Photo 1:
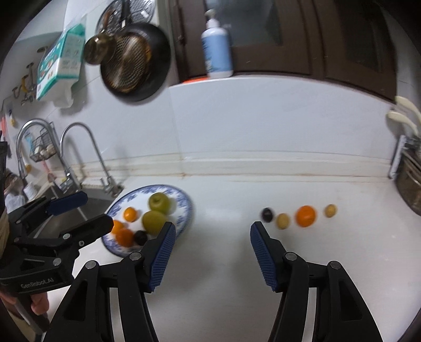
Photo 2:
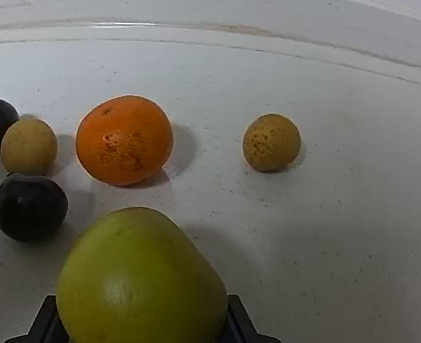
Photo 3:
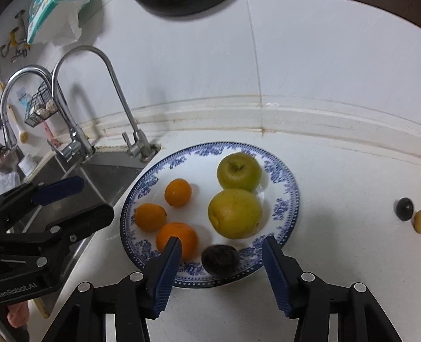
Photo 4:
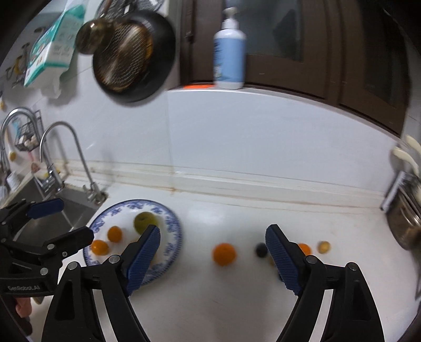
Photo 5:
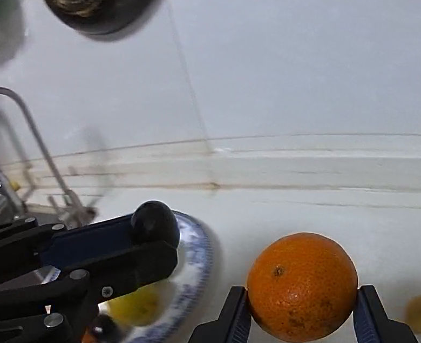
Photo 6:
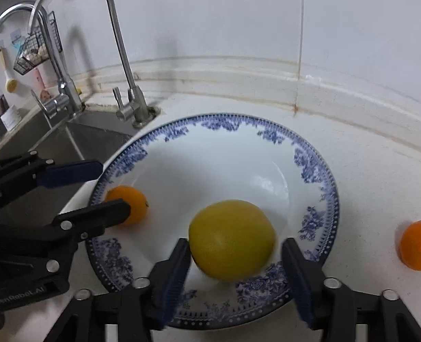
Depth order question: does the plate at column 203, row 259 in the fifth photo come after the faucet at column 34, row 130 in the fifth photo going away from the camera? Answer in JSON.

{"estimate": false}

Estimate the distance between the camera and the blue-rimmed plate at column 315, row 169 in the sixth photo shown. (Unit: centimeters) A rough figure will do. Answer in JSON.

{"estimate_cm": 17}

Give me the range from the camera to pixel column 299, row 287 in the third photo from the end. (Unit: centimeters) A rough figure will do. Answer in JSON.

{"estimate_cm": 6}

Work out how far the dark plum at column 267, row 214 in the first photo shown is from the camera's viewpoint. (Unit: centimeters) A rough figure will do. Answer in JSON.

{"estimate_cm": 28}

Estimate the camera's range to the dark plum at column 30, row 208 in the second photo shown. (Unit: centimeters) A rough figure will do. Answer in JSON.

{"estimate_cm": 13}

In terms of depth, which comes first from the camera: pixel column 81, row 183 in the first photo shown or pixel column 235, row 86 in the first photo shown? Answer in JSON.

{"estimate": "pixel column 235, row 86 in the first photo shown"}

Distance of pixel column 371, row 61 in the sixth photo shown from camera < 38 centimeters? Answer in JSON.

{"estimate": true}

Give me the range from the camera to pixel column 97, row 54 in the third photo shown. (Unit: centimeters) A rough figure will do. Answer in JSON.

{"estimate_cm": 23}

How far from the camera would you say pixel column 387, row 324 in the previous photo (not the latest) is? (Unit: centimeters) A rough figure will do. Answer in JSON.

{"estimate_cm": 8}

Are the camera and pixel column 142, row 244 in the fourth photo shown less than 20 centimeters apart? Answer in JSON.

{"estimate": true}

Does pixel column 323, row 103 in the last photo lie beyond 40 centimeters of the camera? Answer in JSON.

{"estimate": false}

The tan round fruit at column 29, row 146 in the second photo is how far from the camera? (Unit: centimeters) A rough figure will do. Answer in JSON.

{"estimate_cm": 15}

